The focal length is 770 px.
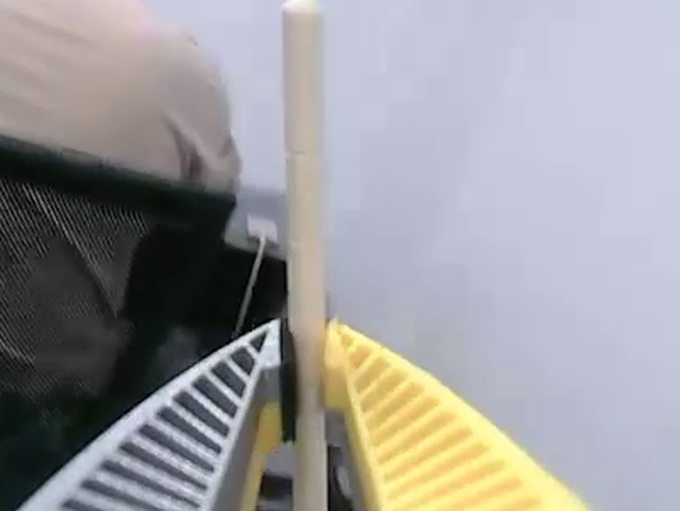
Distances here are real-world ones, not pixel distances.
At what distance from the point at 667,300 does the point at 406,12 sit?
656mm

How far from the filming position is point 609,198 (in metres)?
0.919

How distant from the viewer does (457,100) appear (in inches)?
45.04

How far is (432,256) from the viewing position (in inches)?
45.31

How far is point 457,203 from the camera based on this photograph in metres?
1.122

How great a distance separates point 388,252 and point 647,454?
20.02 inches

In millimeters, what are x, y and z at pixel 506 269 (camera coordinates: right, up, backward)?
(223, -19, -1034)

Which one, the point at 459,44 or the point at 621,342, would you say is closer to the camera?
the point at 621,342

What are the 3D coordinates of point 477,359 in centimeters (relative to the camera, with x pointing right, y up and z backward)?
(18.6, -14.0, -105.3)

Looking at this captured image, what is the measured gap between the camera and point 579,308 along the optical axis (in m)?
0.935

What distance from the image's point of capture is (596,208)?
0.933 metres

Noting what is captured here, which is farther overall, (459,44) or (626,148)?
(459,44)

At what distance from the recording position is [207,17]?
144.7 cm

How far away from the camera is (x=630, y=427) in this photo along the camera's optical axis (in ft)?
2.819

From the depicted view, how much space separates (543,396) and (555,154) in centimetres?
30.6

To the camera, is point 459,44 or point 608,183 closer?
point 608,183

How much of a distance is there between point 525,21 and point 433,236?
335 mm
